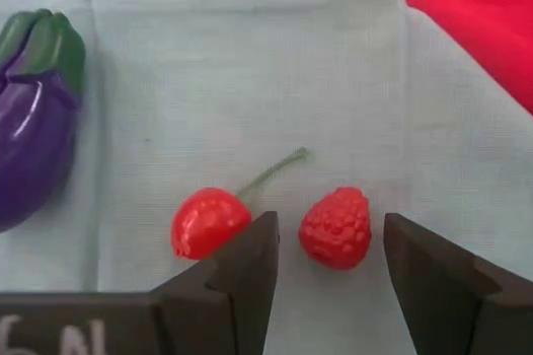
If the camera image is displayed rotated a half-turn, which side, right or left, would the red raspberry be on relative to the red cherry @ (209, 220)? Left
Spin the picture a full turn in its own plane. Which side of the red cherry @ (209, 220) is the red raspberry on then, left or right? Right
